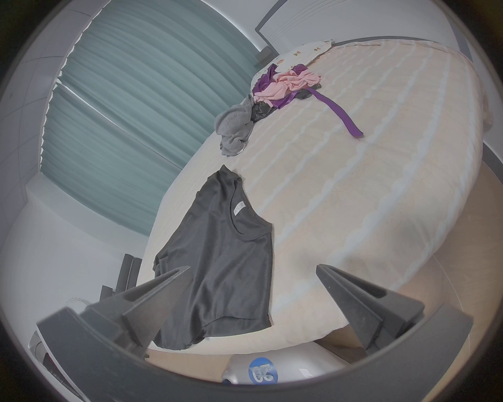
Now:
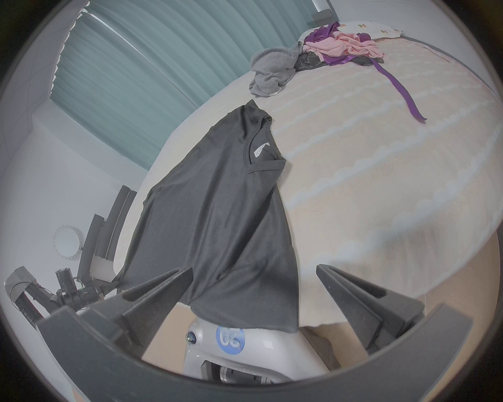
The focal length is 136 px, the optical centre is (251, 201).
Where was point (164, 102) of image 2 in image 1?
[150, 169]
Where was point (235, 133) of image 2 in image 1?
[217, 195]
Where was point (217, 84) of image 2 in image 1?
[194, 143]
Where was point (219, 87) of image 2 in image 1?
[196, 145]
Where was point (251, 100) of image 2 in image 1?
[223, 166]
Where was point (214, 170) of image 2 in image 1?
[208, 233]
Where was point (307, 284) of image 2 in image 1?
[296, 306]
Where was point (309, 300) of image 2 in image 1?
[301, 318]
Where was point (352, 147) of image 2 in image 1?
[304, 188]
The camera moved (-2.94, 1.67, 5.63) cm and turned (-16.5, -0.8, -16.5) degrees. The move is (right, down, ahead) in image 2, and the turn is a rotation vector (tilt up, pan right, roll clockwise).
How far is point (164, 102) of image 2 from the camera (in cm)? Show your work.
Match in image 1: (150, 169)
Lens distortion: too large to triangulate
Depth ≈ 126.2 cm
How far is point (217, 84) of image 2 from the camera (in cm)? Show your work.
Match in image 1: (194, 143)
Lens distortion: too large to triangulate
Depth ≈ 120.3 cm
